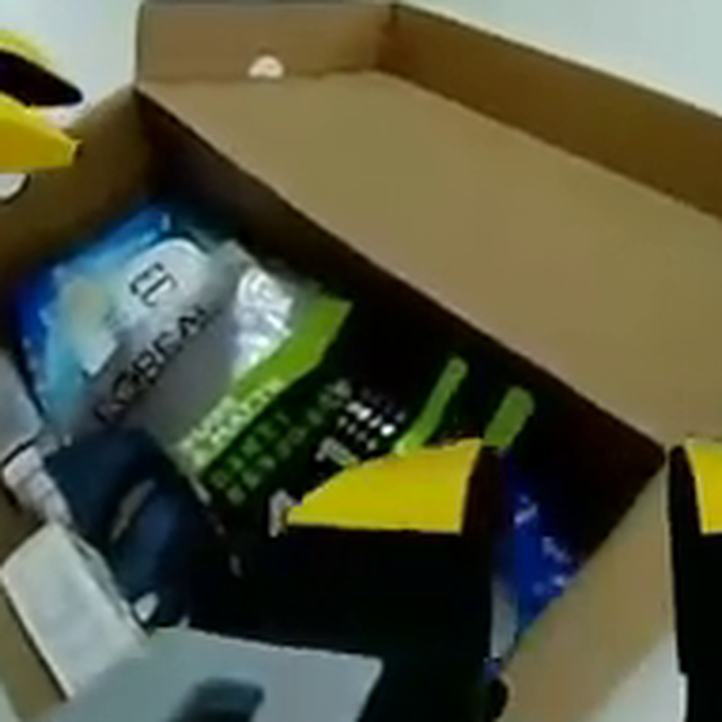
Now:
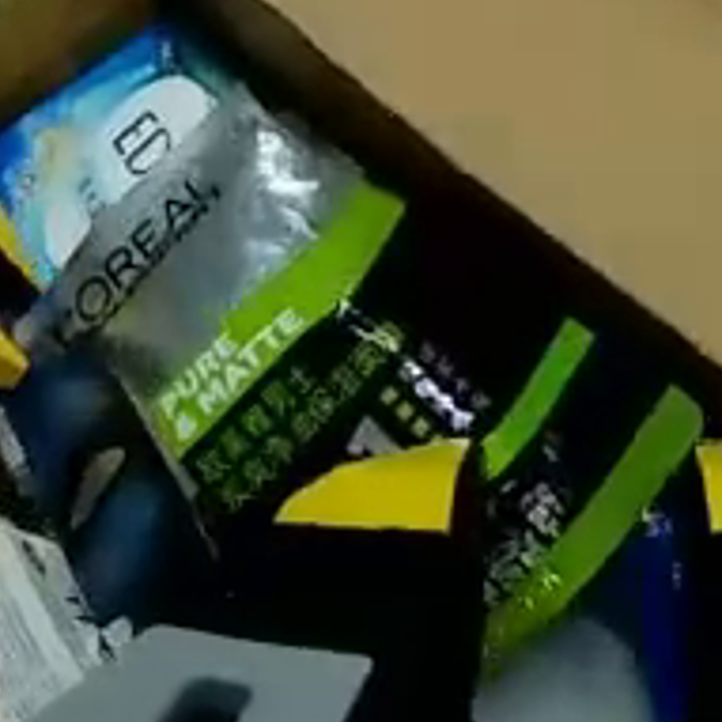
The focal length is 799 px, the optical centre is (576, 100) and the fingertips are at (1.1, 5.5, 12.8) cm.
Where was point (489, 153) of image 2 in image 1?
[414, 266]
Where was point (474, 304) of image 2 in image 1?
[397, 360]
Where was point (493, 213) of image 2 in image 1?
[417, 304]
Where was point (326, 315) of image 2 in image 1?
[299, 377]
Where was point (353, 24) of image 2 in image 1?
[312, 190]
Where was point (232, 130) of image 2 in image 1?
[224, 271]
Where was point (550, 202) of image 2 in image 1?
[457, 294]
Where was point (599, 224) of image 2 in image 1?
[494, 308]
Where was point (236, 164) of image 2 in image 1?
[229, 292]
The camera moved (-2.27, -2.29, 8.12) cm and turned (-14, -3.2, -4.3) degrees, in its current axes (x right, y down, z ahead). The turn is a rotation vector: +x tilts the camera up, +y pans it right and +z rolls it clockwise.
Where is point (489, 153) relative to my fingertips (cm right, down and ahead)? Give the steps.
Match in image 1: (414, 266)
Lens distortion: small
Without the rotation = (414, 266) rotated by (14, 3.2, 4.3) degrees = (458, 57)
Shift in y = 57 - 153 = -96 px
Pixels from centre = 57 - 100 = -43 px
Depth = (focal length · move down - pixels from centre · move ahead) / shift = (799 · (-2.29) - (-43) · 8.12) / (-96) = (-1829.71 - (-349.16)) / (-96) = -1480.55 / (-96) = 15.4 cm
Right of the camera = (x - centre x) · depth / focal length = (489 - 576) · 15.4 / 799 = -1.7 cm
Down from the camera = (y - centre y) · depth / focal length = (153 - 100) · 15.4 / 799 = 1.0 cm
Offset = (right, down, depth) - fingertips = (-1.7, 1.0, 15.4) - (1.1, 5.5, 12.8) = (-2.8, -4.5, 2.6) cm
Would closing now pinch that exact spot? no
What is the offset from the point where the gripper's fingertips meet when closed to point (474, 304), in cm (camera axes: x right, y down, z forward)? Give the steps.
Match in image 1: (397, 360)
Lens distortion: significant, but it mostly cancels in the depth
Without the rotation = (397, 360) rotated by (14, 3.2, 4.3) degrees = (440, 143)
Shift in y = 143 - 304 = -161 px
Pixels from centre = 143 - 100 = 43 px
Depth = (focal length · move down - pixels from centre · move ahead) / shift = (799 · (-2.29) - 43 · 8.12) / (-161) = (-1829.71 - 349.16) / (-161) = -2178.87 / (-161) = 13.5 cm
Right of the camera ≈ -1.8 cm
Down from the camera ≈ 3.6 cm
Offset = (right, down, depth) - fingertips = (-1.8, 3.6, 13.5) - (1.1, 5.5, 12.8) = (-2.9, -1.9, 0.7) cm
Would closing now pinch that exact spot? no
